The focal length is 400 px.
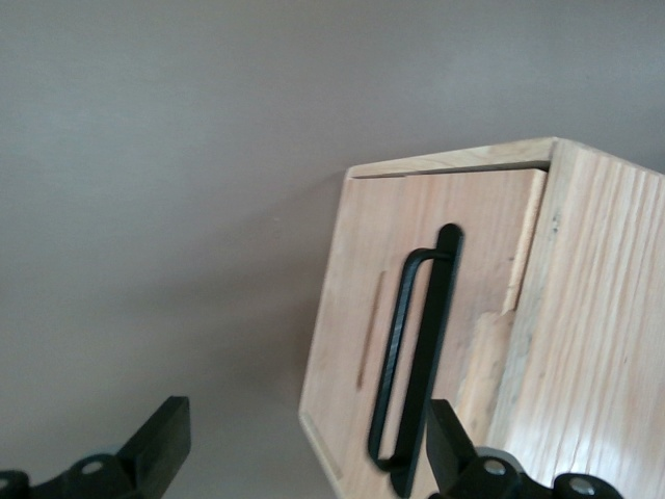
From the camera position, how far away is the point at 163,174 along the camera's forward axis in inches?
17.25

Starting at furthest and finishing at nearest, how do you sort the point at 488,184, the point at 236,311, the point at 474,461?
the point at 236,311
the point at 488,184
the point at 474,461

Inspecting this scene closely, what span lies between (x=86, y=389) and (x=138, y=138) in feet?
0.91

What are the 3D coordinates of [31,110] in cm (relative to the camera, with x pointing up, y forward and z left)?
(13.8, 38.5, 29.1)

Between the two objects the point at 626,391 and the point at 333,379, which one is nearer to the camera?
the point at 626,391

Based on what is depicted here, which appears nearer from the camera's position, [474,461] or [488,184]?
[474,461]

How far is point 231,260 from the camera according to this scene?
480 millimetres

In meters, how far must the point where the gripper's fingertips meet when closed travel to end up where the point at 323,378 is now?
0.32

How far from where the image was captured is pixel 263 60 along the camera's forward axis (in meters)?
0.46

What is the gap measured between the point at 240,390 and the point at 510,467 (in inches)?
17.95

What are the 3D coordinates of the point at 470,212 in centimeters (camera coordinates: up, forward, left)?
(2.6, 24.9, -8.3)

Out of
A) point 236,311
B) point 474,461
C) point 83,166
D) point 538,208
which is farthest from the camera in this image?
point 236,311

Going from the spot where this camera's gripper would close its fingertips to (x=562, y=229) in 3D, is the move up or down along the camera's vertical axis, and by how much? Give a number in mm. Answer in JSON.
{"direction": "up", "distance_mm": 65}

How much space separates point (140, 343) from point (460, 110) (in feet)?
1.65

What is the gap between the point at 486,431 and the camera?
8.34 inches

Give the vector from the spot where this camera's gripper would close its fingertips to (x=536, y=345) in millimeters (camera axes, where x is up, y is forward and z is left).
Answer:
(6, 43, -116)

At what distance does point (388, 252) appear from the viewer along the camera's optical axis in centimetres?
35.8

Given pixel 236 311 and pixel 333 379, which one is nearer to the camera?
pixel 333 379

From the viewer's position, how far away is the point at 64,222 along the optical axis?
1.344 feet

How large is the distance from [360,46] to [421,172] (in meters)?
0.26

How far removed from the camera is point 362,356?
380 millimetres

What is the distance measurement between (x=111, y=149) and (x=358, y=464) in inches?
15.34

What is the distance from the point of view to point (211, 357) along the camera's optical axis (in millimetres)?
489

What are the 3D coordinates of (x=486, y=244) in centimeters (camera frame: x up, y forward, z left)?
(0.6, 23.0, -8.6)

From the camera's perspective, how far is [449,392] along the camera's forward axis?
0.781 feet

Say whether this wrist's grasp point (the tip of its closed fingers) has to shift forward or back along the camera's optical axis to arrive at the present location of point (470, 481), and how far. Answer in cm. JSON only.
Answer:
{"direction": "back", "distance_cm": 6.7}

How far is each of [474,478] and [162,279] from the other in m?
0.43
